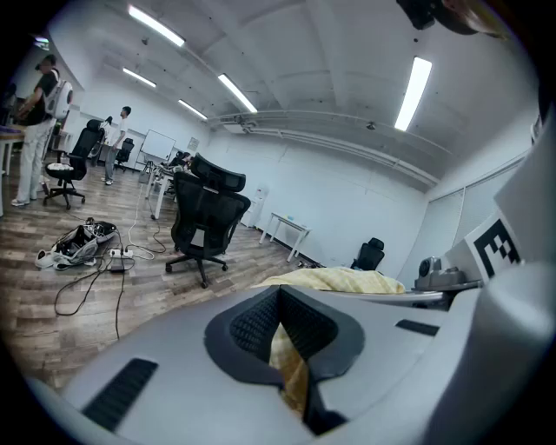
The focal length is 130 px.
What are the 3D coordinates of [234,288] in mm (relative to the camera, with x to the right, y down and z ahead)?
(-424, 673, 1196)

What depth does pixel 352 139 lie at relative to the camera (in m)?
2.53

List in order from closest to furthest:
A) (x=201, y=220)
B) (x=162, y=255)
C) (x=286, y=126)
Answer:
(x=201, y=220), (x=162, y=255), (x=286, y=126)

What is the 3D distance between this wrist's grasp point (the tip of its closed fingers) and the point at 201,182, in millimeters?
763

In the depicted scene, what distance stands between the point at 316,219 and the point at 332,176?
1090mm

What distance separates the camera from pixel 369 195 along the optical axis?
8.276ft

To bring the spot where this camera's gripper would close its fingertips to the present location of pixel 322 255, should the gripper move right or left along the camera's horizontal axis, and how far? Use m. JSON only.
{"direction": "right", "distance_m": 1.014}

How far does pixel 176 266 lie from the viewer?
3.536ft

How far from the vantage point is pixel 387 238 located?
2.29 meters

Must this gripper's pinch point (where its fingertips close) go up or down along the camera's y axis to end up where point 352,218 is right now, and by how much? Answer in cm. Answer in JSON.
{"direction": "up", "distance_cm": 12.4}

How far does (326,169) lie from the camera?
116.63 inches

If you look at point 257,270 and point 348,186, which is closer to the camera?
point 257,270

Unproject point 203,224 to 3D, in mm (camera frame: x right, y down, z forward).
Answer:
(-544, 21, 896)

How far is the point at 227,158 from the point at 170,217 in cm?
335.1

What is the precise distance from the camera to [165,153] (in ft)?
12.56

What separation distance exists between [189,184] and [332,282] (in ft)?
2.78

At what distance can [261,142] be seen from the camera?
3.86 meters

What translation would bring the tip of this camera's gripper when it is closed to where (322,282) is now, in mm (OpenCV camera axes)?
(34, 3, 1)

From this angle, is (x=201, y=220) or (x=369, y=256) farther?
(x=369, y=256)

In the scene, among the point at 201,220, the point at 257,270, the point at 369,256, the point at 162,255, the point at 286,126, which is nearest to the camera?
the point at 201,220

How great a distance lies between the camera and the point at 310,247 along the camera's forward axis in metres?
2.96

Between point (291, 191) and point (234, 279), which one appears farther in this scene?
point (291, 191)

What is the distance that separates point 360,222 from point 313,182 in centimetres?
144.1

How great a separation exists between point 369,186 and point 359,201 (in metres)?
0.43

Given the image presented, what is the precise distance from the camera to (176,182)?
0.67m

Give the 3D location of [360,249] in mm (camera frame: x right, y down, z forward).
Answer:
(1725, 563, 2418)

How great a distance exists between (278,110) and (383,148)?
8.337ft
